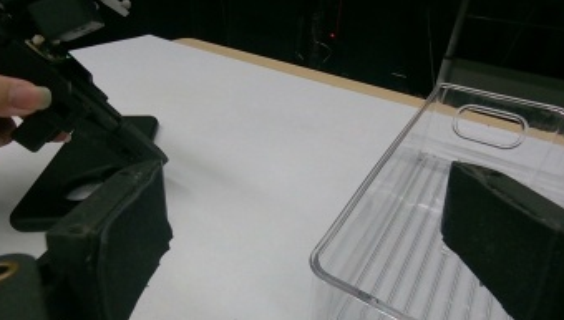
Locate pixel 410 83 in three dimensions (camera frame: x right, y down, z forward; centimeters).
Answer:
(71.1, -42.4, 200.8)

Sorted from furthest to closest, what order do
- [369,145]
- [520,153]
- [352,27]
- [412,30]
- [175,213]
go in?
[352,27]
[412,30]
[369,145]
[520,153]
[175,213]

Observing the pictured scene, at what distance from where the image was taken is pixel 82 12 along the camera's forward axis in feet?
0.67

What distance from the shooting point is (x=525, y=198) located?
0.08 meters

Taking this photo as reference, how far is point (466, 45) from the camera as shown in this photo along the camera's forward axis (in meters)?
1.64

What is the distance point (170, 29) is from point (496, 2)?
140.6 centimetres

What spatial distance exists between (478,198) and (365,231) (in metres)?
0.14

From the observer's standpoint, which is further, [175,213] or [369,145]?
[369,145]

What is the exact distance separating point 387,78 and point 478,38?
537 mm

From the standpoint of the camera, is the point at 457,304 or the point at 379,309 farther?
the point at 457,304

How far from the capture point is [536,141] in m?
0.30

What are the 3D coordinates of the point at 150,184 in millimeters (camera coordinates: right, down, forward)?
(-31, 6, 83)

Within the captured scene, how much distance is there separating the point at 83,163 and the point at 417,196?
10.96 inches

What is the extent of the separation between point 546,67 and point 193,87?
1.67 m

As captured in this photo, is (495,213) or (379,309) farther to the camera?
(379,309)

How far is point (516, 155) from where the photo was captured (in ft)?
1.06

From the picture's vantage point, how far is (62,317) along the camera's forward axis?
0.06 metres

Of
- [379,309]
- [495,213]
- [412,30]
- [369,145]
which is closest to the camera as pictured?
[495,213]

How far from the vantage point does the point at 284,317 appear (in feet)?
0.66

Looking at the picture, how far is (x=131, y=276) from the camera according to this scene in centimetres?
7.4

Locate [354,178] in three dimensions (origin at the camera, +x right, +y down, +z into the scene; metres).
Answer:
(0.063, 0.016, 0.320)

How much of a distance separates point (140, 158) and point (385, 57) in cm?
196.9

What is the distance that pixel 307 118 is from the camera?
1.371ft
